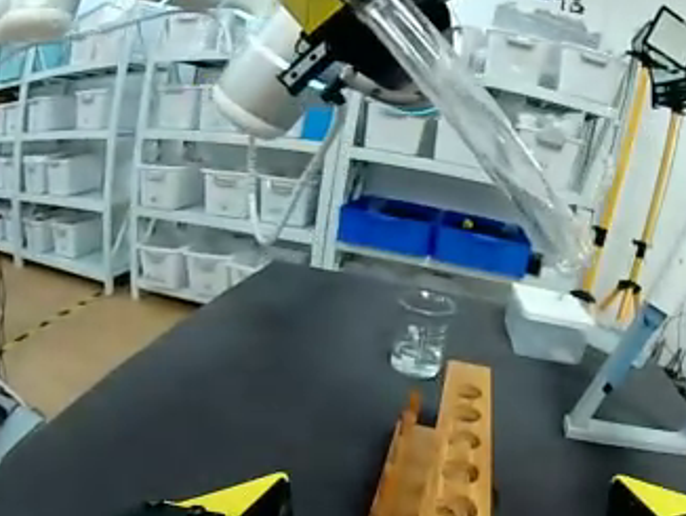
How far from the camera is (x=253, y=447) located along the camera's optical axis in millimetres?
342

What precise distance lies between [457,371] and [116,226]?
2808 mm

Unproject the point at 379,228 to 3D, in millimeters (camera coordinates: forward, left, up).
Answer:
(1937, -158, 129)

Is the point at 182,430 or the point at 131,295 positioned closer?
the point at 182,430

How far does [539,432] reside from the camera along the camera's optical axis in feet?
1.262

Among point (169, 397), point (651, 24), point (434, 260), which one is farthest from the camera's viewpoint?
point (434, 260)

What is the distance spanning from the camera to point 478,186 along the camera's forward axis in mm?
2332

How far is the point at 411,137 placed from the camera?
189.3cm

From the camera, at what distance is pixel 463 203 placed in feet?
7.793

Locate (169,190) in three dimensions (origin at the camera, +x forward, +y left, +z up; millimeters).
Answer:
(2245, 941, 377)

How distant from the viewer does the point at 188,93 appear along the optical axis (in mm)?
2175

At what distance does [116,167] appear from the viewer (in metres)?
2.515

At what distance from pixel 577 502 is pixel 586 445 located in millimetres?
92

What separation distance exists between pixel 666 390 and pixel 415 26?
58.9 centimetres

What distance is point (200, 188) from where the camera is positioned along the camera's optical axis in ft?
8.163

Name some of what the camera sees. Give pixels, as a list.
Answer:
- test tube (466, 104)

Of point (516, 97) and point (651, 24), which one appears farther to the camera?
point (516, 97)

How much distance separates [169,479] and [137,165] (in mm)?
2341
